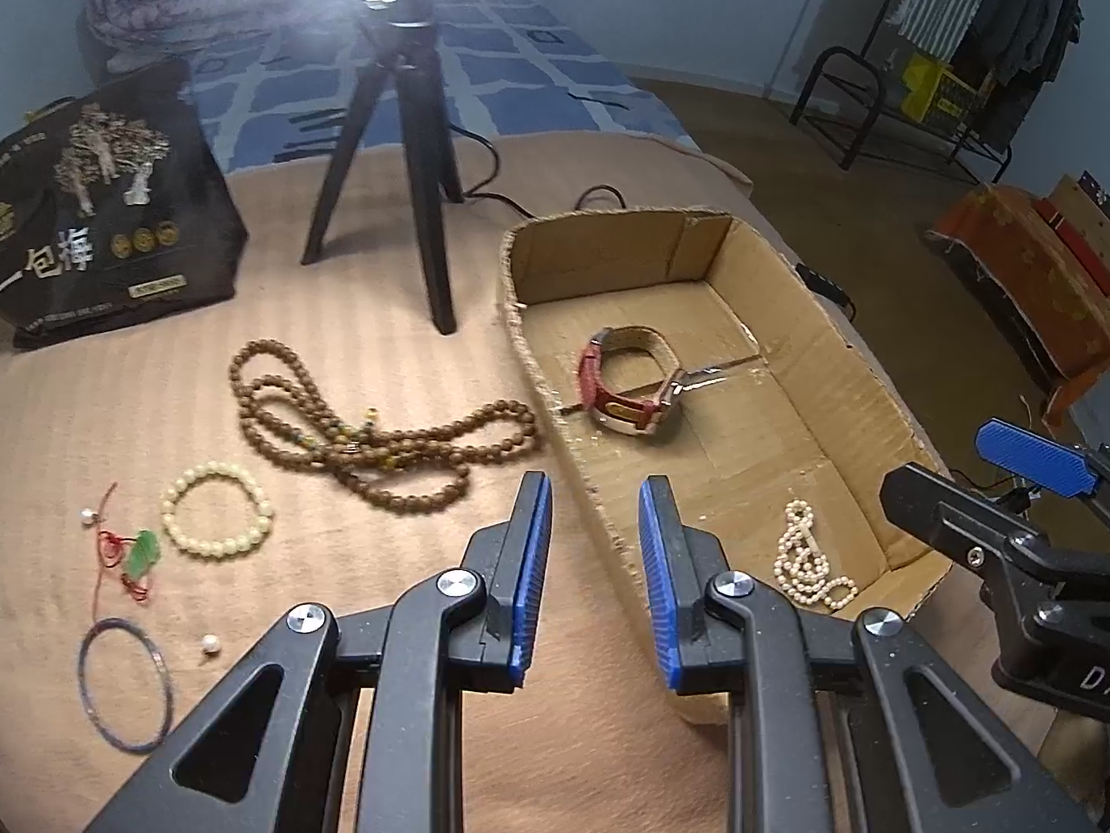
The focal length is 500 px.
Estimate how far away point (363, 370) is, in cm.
26.0
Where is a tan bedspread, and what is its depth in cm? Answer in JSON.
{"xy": [588, 784], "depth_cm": 15.5}
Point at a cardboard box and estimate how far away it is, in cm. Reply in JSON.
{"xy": [784, 412], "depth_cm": 29.9}
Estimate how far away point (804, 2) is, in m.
1.443
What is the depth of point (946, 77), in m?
1.339
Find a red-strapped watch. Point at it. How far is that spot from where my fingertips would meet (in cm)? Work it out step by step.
Where the fingertips would meet: at (590, 492), depth ≈ 13.1 cm
Red-strapped watch: at (641, 412), depth ≈ 25.3 cm
Forward = object depth − fingertip depth = 25.3 − 13.1 = 12.2 cm
Right of the fingertips ≈ 2.6 cm
Down from the fingertips ≈ -1.0 cm
Distance = √(forward² + right² + down²) = √(12.2² + 2.6² + (-1.0)²) = 12.5 cm
